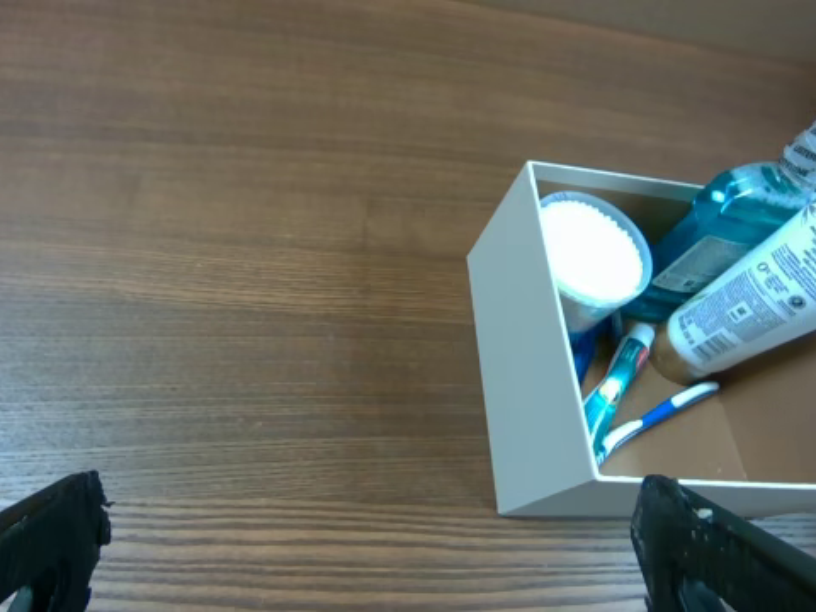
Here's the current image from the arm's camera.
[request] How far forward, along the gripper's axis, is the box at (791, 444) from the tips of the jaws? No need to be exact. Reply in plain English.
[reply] Looking down the gripper's axis, the fingertips are behind the box at (791, 444) by 20 centimeters.
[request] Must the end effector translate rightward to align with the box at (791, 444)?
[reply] yes
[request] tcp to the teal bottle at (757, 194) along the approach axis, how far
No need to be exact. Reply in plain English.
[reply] The axial distance from the jaws to the teal bottle at (757, 194) is 23 centimeters.
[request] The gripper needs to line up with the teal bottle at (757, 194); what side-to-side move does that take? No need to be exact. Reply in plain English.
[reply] The left/right displacement of the teal bottle at (757, 194) relative to the tool tip is 21 centimeters right.
